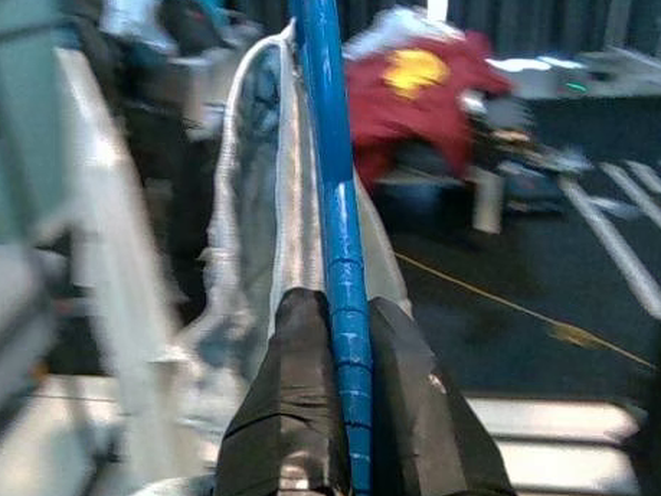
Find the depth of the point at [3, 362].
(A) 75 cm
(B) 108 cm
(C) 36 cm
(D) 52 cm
B

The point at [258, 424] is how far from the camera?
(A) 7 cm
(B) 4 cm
A

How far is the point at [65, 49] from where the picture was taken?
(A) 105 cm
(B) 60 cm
B

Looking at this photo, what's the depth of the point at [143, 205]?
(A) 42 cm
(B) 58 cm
B

